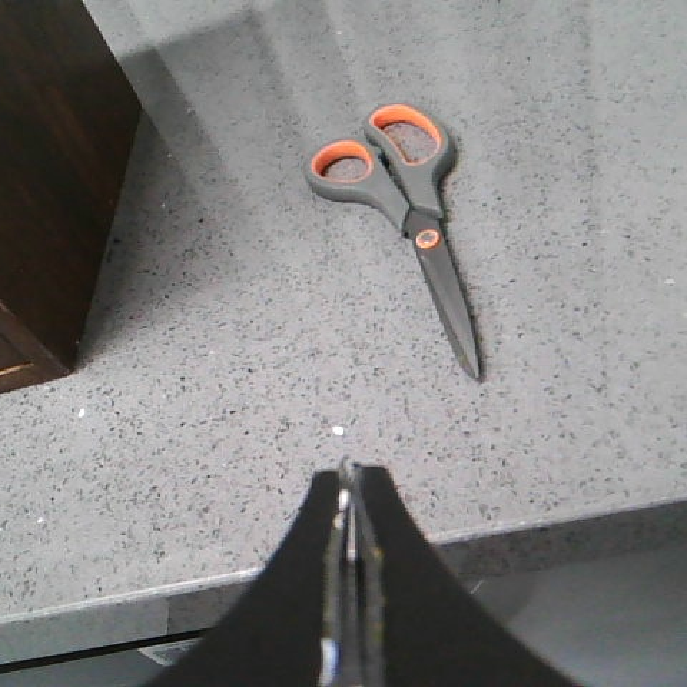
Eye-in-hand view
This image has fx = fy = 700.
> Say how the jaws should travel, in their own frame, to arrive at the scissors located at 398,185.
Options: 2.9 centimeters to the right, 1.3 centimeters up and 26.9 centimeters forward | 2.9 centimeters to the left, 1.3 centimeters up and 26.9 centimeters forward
2.9 centimeters to the right, 1.3 centimeters up and 26.9 centimeters forward
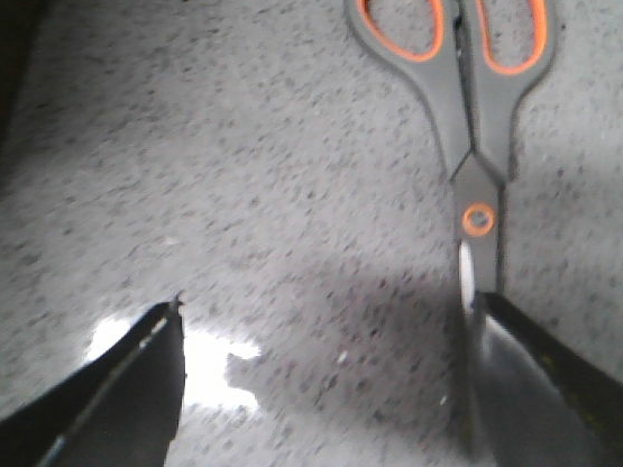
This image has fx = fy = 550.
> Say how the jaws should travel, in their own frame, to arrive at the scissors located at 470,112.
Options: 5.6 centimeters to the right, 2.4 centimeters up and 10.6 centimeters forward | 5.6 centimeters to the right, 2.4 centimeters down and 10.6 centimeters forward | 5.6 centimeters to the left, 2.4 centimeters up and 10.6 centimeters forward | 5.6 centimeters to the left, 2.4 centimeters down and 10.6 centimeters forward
5.6 centimeters to the right, 2.4 centimeters up and 10.6 centimeters forward
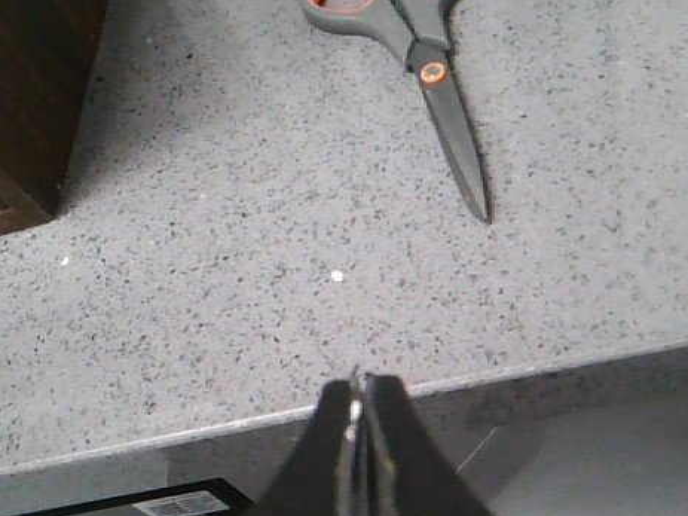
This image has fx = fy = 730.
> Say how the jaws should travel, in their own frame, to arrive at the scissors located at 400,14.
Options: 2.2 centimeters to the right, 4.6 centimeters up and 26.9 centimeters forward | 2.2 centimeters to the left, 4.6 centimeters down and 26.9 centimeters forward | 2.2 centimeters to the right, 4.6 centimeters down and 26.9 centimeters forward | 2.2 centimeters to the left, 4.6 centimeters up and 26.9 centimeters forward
2.2 centimeters to the right, 4.6 centimeters up and 26.9 centimeters forward
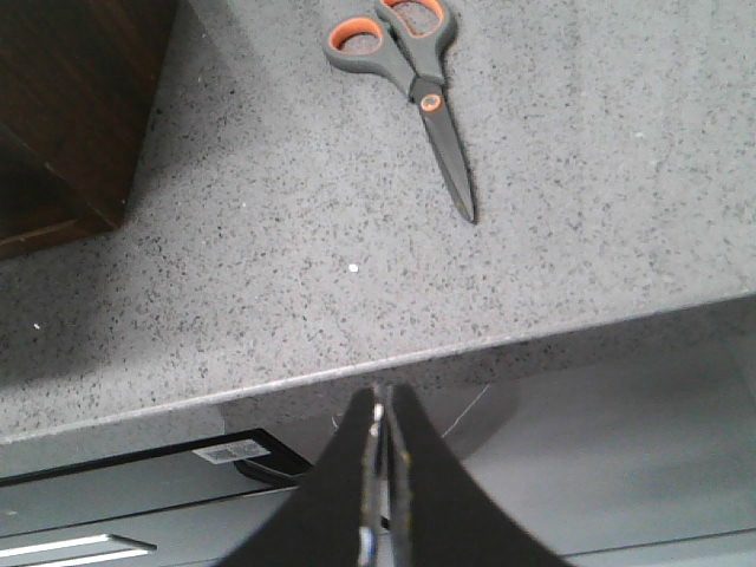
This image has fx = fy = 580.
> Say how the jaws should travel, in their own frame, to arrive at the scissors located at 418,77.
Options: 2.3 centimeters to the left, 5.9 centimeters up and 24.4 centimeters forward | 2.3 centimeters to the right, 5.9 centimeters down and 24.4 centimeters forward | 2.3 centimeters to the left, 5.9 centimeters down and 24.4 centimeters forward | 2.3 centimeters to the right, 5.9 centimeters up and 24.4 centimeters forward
2.3 centimeters to the right, 5.9 centimeters up and 24.4 centimeters forward
